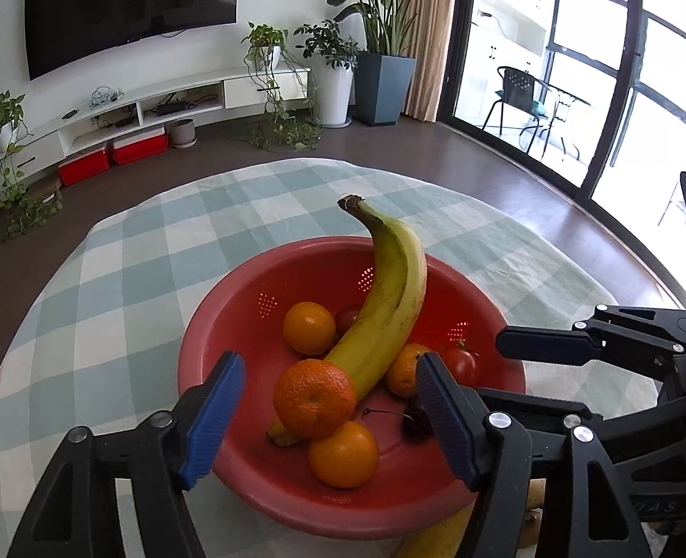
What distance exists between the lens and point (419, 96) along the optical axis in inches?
83.13

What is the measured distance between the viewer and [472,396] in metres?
0.09

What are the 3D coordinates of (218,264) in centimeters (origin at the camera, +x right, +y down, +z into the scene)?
(-11.6, -1.3, 27.3)

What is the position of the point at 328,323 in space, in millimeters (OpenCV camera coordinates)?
(-9, 29, 202)

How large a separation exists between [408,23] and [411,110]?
0.76m

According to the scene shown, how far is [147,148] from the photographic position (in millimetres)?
1446

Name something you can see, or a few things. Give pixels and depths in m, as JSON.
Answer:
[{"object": "red colander", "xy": [249, 479], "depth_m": 0.104}]

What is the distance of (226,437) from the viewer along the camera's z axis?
0.12 meters

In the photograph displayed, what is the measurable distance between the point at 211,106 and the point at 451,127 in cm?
188.5

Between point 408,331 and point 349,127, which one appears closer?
point 408,331

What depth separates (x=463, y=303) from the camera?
0.658 ft

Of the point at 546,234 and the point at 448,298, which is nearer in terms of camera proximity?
the point at 448,298

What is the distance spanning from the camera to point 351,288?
233mm

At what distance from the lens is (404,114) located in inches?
91.98

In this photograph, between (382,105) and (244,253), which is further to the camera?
(382,105)

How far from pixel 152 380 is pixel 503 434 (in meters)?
0.21

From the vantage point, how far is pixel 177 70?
55.01 inches

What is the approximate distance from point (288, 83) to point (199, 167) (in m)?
0.72
